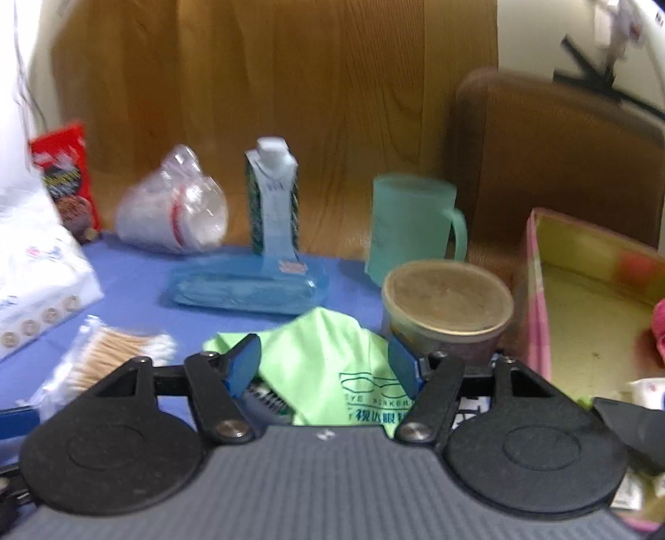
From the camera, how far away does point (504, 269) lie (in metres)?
0.302

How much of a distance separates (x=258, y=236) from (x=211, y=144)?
18.4 centimetres

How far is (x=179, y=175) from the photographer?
35.3 cm

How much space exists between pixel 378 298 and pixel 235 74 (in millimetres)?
323

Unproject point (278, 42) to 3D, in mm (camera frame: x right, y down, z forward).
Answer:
(-54, -270, 299)

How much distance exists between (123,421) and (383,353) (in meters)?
0.140

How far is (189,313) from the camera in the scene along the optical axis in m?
0.242

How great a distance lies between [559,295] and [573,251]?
0.063 meters

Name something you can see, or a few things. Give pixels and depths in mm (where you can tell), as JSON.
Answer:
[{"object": "green mug", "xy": [410, 229], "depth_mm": 260}, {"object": "round tub", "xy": [447, 299], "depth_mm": 172}, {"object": "pink cloth", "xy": [658, 324]}, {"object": "crumpled green cloth", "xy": [324, 357], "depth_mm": 158}, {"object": "carton", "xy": [272, 199], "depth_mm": 289}, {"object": "red box", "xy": [62, 175]}]

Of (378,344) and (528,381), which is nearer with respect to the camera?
(528,381)

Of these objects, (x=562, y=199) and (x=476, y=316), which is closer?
(x=476, y=316)

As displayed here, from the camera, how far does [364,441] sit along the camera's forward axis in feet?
0.178

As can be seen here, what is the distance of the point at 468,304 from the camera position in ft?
0.545

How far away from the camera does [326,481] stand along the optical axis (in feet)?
0.143

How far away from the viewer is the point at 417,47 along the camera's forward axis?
0.883 ft

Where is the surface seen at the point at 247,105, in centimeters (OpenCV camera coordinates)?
(-9.6, -20.5, 34.9)

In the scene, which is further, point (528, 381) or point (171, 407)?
point (171, 407)

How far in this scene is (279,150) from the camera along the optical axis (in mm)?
271
